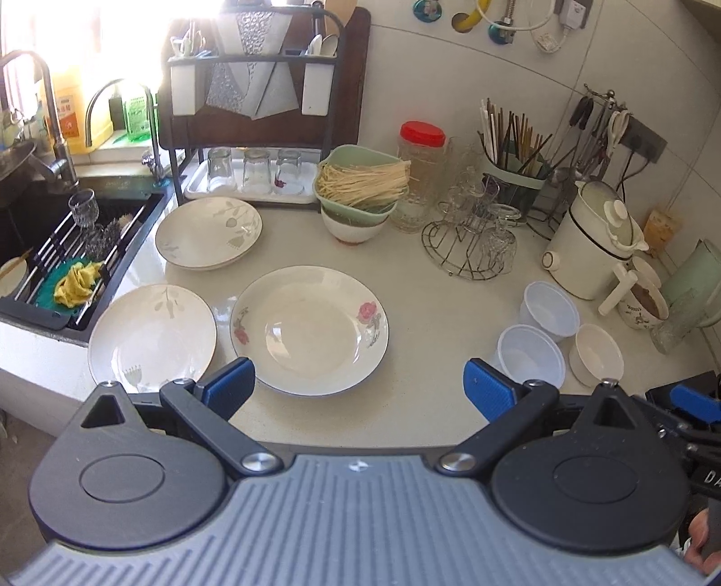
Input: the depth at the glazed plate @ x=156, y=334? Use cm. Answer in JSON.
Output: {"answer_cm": 40.5}
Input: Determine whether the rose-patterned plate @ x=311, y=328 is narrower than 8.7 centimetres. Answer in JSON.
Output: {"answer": false}
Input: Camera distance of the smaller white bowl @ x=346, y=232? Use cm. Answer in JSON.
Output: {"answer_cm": 54.4}
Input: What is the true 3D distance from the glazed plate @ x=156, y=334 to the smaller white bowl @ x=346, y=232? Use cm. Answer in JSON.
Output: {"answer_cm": 33.3}
